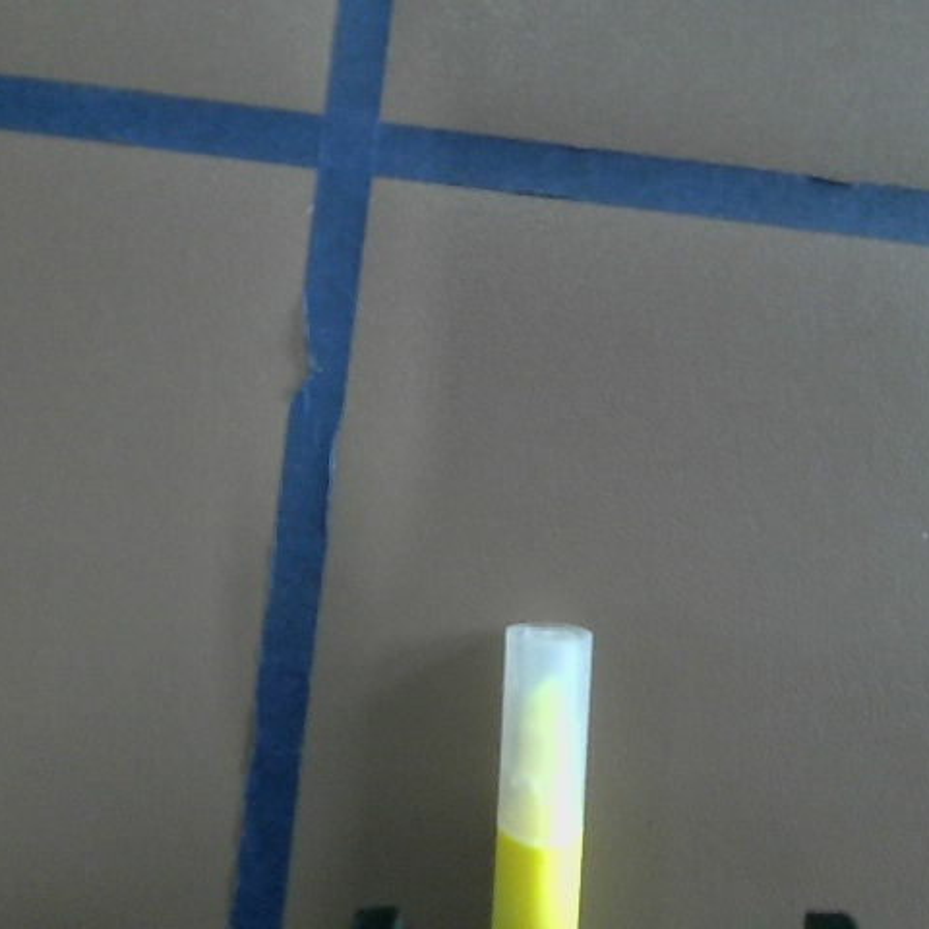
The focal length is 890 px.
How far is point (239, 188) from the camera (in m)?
0.166
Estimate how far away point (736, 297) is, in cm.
16.8
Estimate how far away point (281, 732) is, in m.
0.168
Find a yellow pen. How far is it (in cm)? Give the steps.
Position in the image: (539, 815)
Edges: (499, 775), (584, 779)
Apparent size = sqrt((584 - 499)^2 + (779 - 775)^2) = 85 px
Real size ≈ 1.5 cm
Distance from the camera = focal length * real size / apparent size = 890 * 1.5 / 85 = 15.7 cm
